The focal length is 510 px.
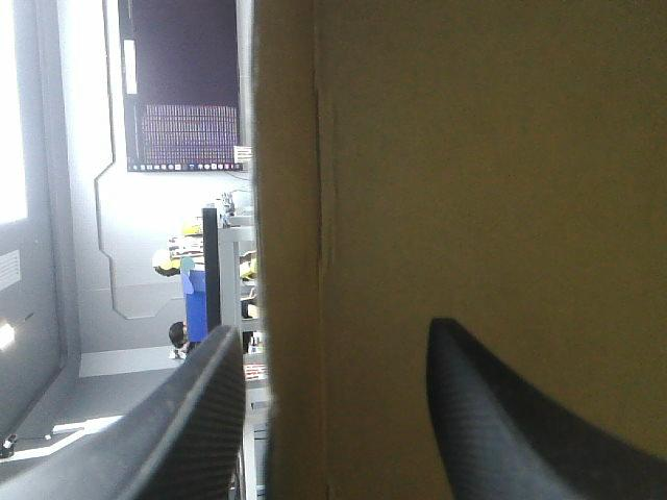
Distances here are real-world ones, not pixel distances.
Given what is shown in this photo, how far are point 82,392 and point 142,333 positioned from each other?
59.1 centimetres

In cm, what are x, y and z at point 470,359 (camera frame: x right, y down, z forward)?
(2.6, 2.5, 9.5)

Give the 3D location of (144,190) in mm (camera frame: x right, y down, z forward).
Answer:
(-1403, -260, 3924)

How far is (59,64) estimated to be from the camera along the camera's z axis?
3.626 metres

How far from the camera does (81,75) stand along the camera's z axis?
366.7cm

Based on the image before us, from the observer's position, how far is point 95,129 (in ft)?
12.382

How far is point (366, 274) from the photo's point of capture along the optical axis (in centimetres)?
15.2

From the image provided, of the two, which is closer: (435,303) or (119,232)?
(435,303)

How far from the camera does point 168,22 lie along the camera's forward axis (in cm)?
357.6

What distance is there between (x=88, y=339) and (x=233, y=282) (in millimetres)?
3149

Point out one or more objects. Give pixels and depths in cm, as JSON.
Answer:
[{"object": "upright board", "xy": [469, 157], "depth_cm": 15.6}]

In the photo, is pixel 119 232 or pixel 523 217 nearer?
pixel 523 217

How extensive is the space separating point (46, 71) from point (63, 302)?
1.729 metres

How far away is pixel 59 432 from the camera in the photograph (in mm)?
2335

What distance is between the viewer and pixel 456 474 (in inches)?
3.89

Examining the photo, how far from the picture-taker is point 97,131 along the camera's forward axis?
377.9 cm

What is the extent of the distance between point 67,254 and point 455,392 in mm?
4358
